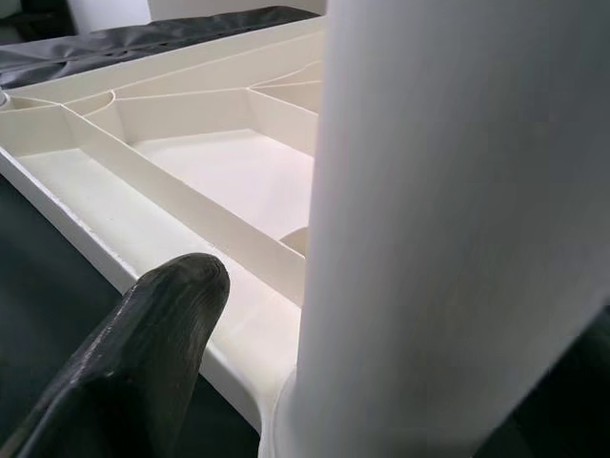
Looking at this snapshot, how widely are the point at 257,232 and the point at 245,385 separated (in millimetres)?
61

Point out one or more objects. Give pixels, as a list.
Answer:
- ribbed underside [218,180]
- leg [457,211]

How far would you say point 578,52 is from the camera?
1.40 inches

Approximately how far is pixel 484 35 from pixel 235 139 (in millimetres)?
244

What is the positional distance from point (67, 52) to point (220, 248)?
0.448m

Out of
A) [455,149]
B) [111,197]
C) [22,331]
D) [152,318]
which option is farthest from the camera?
[111,197]

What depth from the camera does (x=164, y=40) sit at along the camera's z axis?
1.739 feet

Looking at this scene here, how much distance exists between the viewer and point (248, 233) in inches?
5.98

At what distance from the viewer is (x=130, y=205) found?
0.677 feet

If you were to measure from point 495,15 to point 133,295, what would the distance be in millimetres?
68

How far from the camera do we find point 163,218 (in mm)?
195

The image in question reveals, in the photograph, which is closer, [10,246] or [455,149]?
[455,149]

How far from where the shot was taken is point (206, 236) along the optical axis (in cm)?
17.4

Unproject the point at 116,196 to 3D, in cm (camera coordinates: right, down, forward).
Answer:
(-10.5, -1.6, 21.5)

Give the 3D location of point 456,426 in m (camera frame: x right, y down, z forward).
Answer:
(0.025, 0.033, 0.063)

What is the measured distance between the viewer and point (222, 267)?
0.311ft

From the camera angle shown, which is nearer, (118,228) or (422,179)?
(422,179)

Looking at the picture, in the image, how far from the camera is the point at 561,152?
0.133ft
